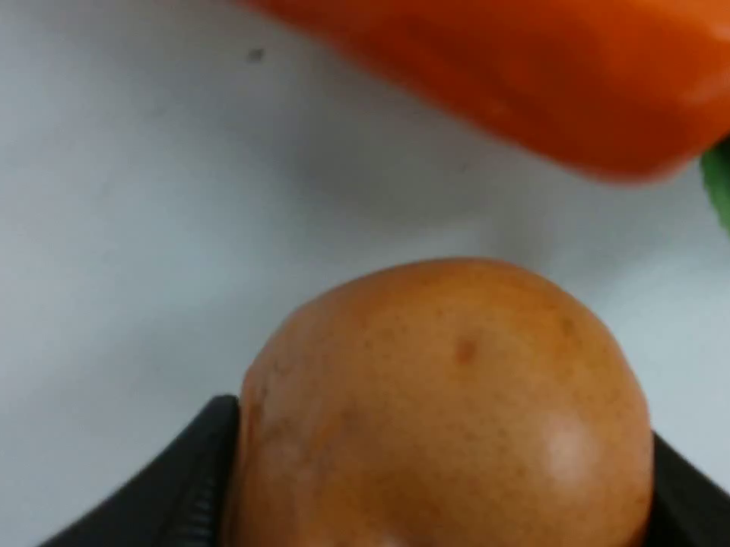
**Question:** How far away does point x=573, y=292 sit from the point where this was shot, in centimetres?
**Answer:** 13.5 cm

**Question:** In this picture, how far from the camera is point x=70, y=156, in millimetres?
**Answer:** 134 mm

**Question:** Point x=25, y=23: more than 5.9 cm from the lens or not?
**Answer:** yes

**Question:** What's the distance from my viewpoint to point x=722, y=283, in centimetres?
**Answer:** 13.0 cm

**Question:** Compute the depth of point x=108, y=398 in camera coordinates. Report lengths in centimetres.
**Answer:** 15.9 cm

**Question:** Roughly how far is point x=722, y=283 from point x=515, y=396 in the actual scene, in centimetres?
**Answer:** 7.5 cm

